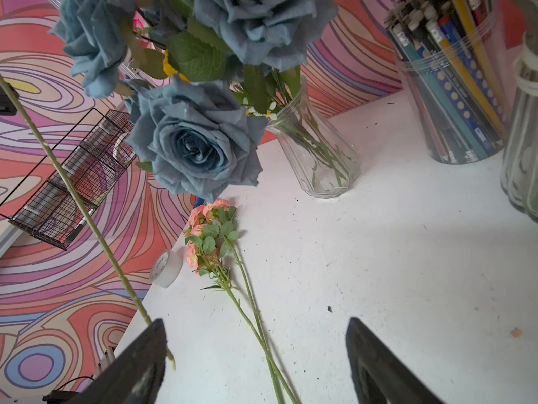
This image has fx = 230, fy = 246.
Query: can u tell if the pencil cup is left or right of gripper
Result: right
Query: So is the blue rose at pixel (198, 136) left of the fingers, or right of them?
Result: left
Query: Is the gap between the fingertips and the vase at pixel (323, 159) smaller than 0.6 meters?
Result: yes
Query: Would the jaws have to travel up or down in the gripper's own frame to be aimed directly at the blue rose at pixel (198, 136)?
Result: up
